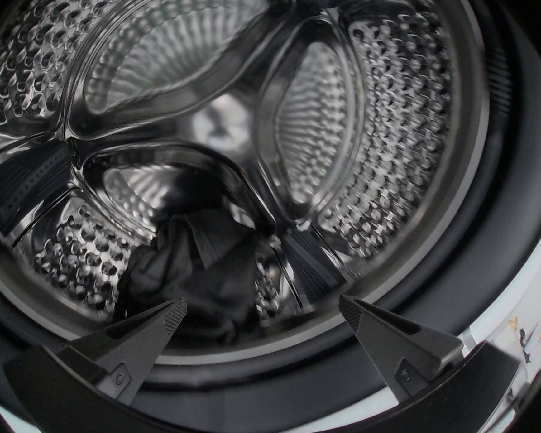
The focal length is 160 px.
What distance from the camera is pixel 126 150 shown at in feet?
0.554

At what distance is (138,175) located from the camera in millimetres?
195

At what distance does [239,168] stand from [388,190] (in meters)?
0.237

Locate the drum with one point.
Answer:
(396, 103)

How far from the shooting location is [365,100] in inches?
9.13

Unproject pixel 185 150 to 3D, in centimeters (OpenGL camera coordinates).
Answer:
(-11.2, 8.9, -19.0)

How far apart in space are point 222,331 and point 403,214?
0.277m

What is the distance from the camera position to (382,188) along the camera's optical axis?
238 millimetres

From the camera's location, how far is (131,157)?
0.177 metres

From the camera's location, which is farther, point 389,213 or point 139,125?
point 389,213

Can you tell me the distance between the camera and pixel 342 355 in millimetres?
102

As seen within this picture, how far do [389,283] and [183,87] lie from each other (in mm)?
296

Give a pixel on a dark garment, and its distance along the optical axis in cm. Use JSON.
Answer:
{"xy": [196, 273], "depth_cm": 13.9}

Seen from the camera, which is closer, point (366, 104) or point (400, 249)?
point (400, 249)

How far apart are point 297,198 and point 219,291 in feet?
0.774

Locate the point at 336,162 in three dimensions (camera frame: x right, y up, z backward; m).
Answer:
(0.132, 0.108, -0.307)

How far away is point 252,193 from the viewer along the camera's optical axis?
10.37 inches

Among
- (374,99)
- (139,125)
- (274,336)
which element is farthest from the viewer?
(374,99)

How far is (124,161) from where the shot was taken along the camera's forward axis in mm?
176
